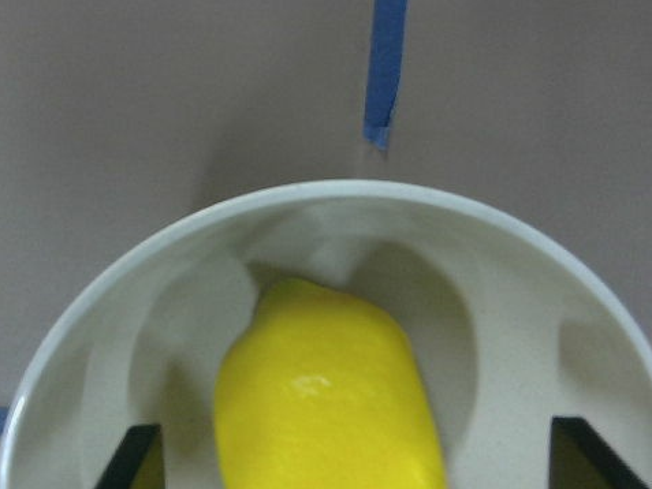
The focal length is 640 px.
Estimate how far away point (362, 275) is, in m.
0.203
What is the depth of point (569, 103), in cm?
19.7
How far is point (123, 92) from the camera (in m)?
0.195
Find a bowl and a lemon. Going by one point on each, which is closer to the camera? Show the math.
Bowl: at (155, 332), depth ≈ 19.2 cm
Lemon: at (327, 439), depth ≈ 15.4 cm
Depths: 15.4 < 19.2
Answer: lemon
